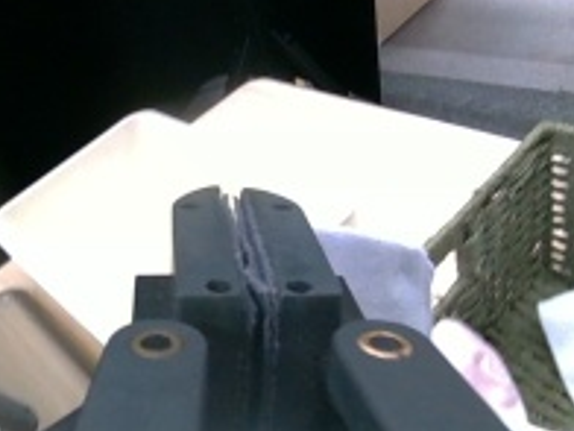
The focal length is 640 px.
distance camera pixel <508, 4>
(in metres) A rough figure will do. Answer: The camera is 2.08 metres from pixel <508, 4>.
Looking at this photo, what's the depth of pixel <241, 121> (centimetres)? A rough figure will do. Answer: It's about 71 centimetres away.
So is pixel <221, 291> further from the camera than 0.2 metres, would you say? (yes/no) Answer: no
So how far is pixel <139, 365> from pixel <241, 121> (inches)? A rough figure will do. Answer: They're about 26 inches apart.
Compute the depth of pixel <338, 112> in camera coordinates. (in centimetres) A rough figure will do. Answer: It's about 67 centimetres away.
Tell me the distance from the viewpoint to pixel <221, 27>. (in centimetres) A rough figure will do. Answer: 169 centimetres or so.
